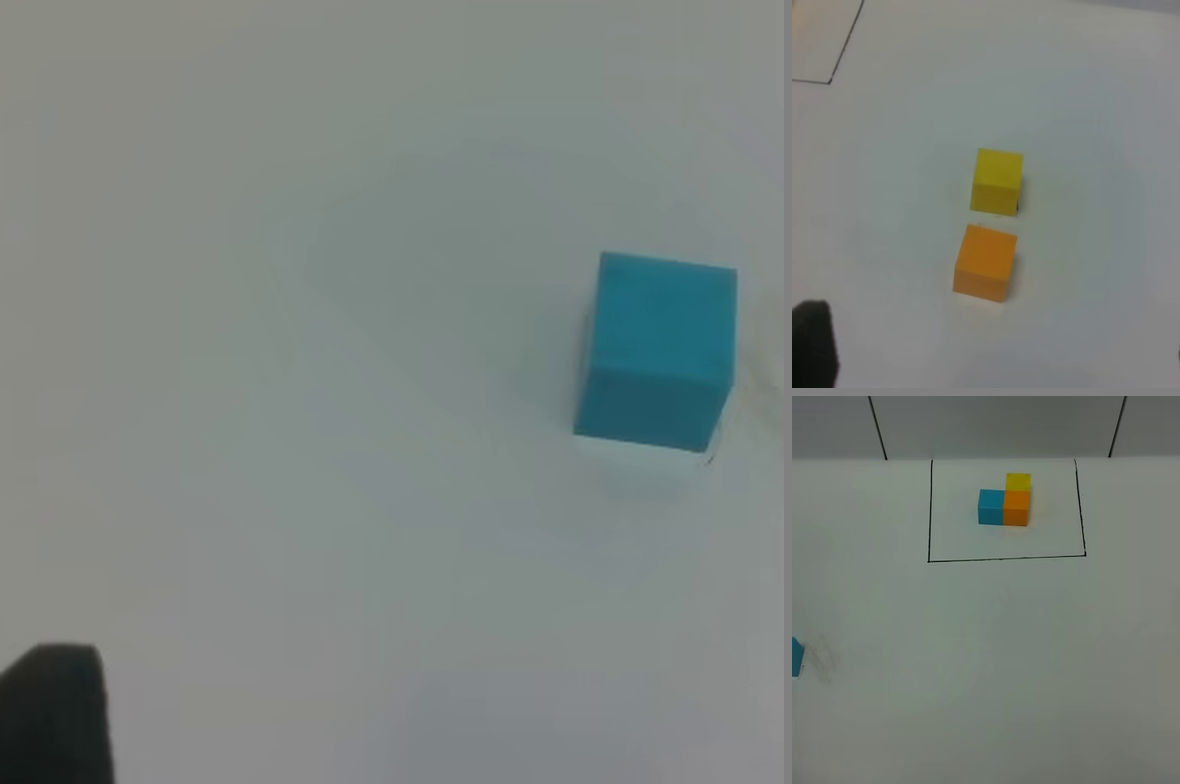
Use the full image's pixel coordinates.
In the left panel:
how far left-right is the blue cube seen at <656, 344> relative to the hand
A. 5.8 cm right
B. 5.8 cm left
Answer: A. 5.8 cm right
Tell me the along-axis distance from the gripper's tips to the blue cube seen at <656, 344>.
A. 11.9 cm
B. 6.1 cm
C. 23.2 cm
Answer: C. 23.2 cm
